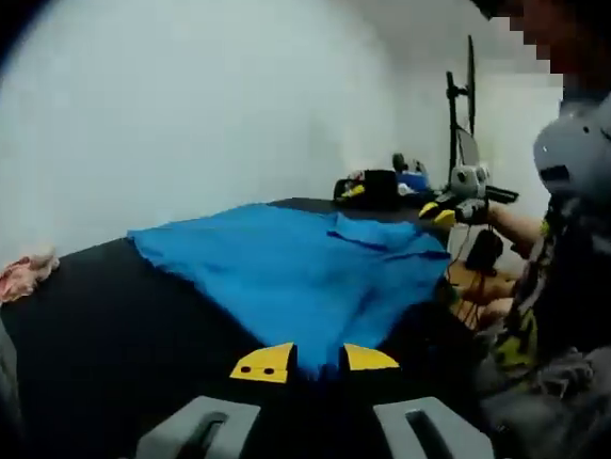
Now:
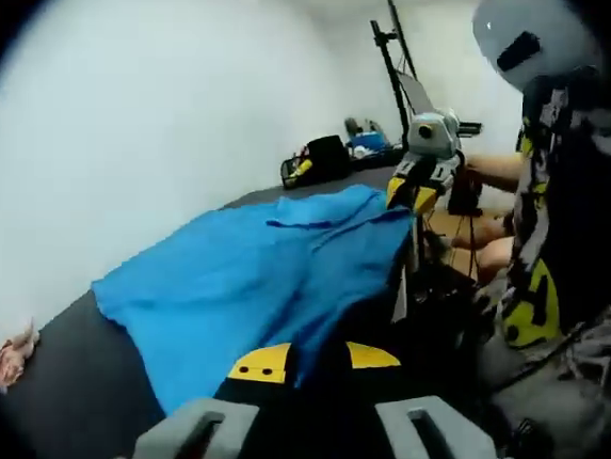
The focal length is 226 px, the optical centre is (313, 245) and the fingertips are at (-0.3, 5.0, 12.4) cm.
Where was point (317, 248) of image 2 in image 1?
[373, 264]
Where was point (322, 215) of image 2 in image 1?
[377, 239]
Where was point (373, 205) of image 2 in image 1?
[420, 242]
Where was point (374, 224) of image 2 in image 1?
[421, 258]
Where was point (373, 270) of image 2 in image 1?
[424, 288]
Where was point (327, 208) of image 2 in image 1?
[381, 235]
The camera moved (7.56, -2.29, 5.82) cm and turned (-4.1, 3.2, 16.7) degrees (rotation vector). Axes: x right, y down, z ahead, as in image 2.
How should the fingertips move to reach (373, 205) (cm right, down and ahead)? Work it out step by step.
Same point in image 1: (420, 242)
Lens distortion: too large to triangulate
Depth ~ 33.6 cm
Right of the camera ~ 9.3 cm
Down from the camera ~ -6.2 cm
From the fingertips = (right, down, depth) - fingertips = (9.3, -6.2, 33.6) - (-0.3, 5.0, 12.4) = (9.6, -11.2, 21.2) cm
Would closing now pinch that exact spot? no
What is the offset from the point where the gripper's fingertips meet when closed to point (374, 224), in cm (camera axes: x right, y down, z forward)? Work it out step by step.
Same point in image 1: (421, 258)
Lens distortion: too large to triangulate
Depth ~ 27.4 cm
Right of the camera ~ 7.7 cm
Down from the camera ~ -2.6 cm
From the fingertips = (right, down, depth) - fingertips = (7.7, -2.6, 27.4) - (-0.3, 5.0, 12.4) = (8.0, -7.6, 15.0) cm
Would closing now pinch that exact spot? no
